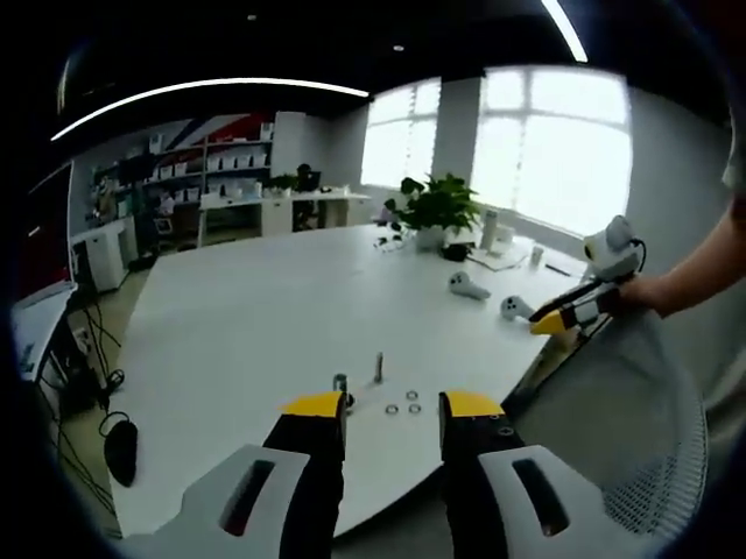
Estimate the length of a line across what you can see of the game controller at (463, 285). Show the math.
Actual size ~ 11.3 cm
Opposite edges: (451, 276), (480, 299)
Size in the image = sqrt((480 - 451)**2 + (299 - 276)**2) = 37 px
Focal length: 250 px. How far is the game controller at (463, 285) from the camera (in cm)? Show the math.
Distance from the camera = focal length * actual size / size in the image = 250 * 11.3 / 37 = 76.4 cm
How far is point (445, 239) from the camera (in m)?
1.143
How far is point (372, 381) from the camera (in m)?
0.387
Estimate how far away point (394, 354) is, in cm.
45.6
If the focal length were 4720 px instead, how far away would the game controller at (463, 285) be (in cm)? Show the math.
Distance from the camera = focal length * actual size / size in the image = 4720 * 11.3 / 37 = 1441.5 cm
